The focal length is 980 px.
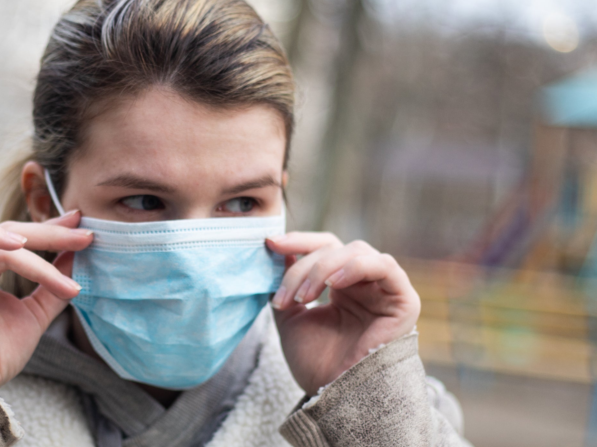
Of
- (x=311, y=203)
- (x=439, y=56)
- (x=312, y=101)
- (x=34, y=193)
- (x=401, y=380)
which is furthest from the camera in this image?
(x=439, y=56)

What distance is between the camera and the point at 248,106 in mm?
1467

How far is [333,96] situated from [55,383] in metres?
6.31

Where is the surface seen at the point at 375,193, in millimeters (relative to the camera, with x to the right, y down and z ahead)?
(1865, -726, 25032)

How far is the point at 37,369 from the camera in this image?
1479mm

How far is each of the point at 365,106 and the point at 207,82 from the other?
1644 centimetres

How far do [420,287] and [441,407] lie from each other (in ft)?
26.1

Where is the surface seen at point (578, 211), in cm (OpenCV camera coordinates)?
(361, -13, 1349)

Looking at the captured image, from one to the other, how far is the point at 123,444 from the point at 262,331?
0.99ft

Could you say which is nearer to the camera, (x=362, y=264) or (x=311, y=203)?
(x=362, y=264)

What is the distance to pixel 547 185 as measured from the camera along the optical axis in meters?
13.2

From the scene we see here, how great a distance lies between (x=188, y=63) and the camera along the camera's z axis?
56.1 inches

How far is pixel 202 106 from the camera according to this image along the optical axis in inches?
56.2

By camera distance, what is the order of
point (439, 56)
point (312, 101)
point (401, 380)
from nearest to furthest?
1. point (401, 380)
2. point (312, 101)
3. point (439, 56)

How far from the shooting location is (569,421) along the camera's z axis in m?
8.46

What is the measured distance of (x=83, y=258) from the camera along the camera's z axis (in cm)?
148

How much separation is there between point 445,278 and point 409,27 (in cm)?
702

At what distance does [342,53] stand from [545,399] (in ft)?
13.2

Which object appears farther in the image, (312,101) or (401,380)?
(312,101)

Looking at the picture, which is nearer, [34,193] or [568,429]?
[34,193]

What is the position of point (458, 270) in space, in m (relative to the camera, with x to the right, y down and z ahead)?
(1.95, 0.60, 12.52)

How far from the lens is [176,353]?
4.84ft

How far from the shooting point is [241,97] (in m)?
1.45
